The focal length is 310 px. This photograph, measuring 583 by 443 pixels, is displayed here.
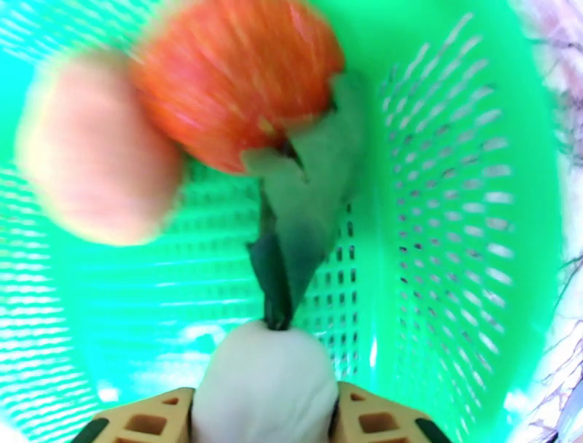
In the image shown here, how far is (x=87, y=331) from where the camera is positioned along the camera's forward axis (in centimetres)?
17.5

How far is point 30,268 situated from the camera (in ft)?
0.473

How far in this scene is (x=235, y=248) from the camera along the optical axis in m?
0.150

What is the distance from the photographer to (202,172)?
14.5 cm

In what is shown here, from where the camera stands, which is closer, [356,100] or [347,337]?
[356,100]

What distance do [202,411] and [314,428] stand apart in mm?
28

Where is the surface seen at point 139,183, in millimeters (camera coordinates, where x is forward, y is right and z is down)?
(107, -50, -16)

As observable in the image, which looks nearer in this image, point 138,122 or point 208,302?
point 138,122

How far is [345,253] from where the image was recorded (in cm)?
14.3

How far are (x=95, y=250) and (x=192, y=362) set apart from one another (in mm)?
90

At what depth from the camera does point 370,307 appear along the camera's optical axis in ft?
0.485

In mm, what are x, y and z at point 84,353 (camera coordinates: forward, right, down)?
(173, -134, 91)

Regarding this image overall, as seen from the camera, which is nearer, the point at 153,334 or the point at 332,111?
the point at 332,111

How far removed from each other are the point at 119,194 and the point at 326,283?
0.336ft

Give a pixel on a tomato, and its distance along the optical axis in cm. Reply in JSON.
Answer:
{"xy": [233, 73], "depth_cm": 8.8}

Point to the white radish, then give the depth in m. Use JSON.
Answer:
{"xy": [262, 371], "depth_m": 0.068}

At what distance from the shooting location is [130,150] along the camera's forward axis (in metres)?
0.106

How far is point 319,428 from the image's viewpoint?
0.212 ft

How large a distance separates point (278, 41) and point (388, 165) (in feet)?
0.244
